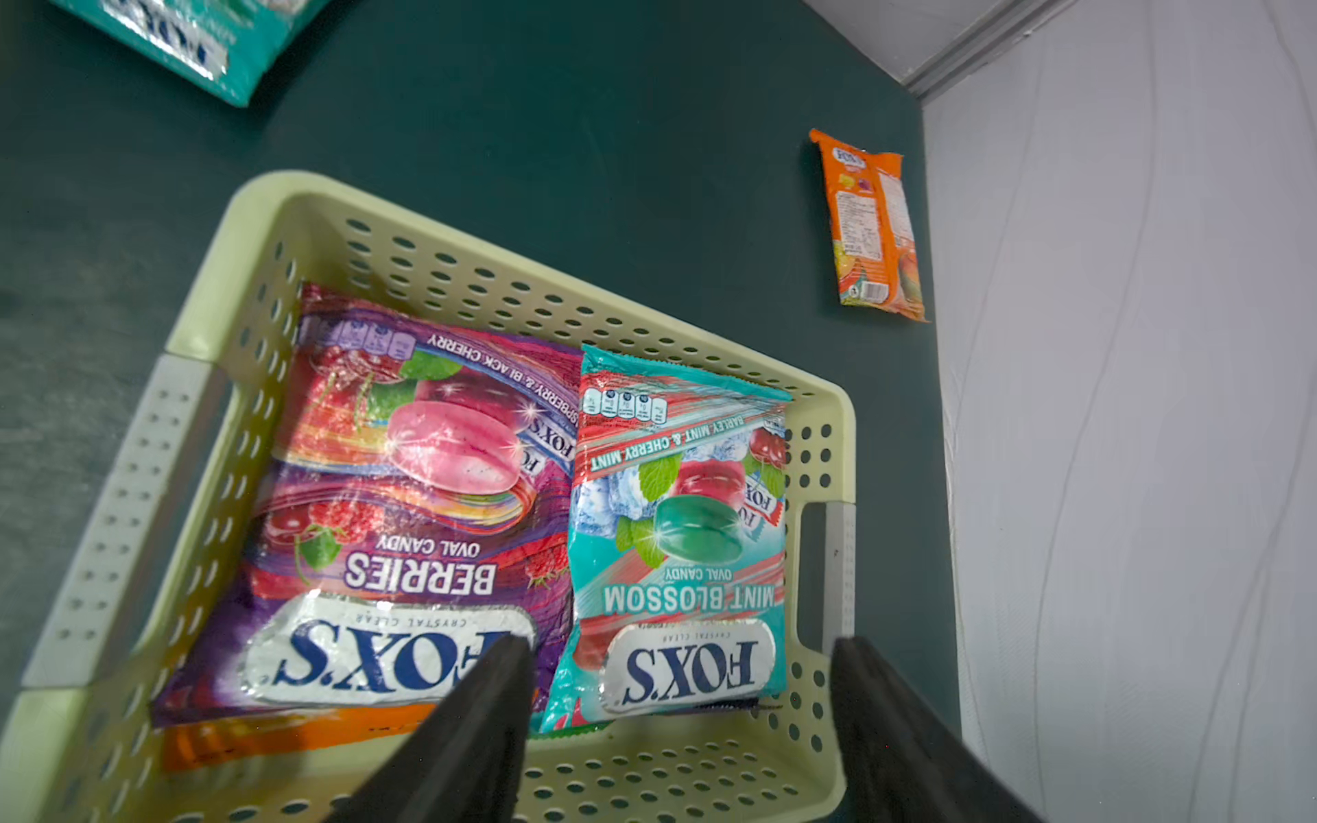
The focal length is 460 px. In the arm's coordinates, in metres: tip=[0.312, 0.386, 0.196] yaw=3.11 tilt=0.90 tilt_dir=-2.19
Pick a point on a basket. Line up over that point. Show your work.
Basket: pixel (734, 764)
Where the gripper would land: (505, 590)
Gap right in the image ~ 0.141 m
Gap up in the image ~ -0.097 m
Image right, in the arm's axes = (cos(yaw), sin(yaw)) = (cos(3.11), sin(3.11)) = (-1.000, 0.032)
Image up, in the arm's axes = (-sin(yaw), cos(yaw)) = (-0.032, -1.000)
Move = gap right * image right + gap up * image up = 0.141 * (-1.000, 0.032) + (-0.097) * (-0.032, -1.000) = (-0.138, 0.102) m
New position = tip + move = (0.312, 0.386) + (-0.138, 0.102) = (0.174, 0.488) m
Length of the move = sqrt((-0.138)**2 + 0.102**2) = 0.172 m
Already lined up (within 0.02 m)? 0.172 >= 0.02, so no
